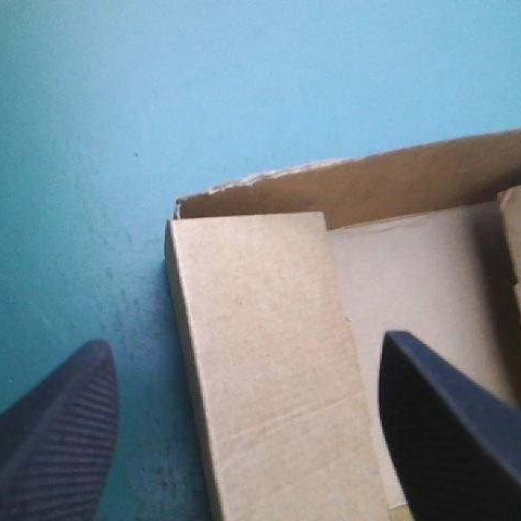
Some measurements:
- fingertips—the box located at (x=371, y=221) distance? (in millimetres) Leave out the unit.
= 271
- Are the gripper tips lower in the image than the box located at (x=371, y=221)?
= yes
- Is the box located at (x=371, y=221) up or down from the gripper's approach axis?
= down
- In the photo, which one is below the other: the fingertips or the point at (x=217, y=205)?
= the fingertips
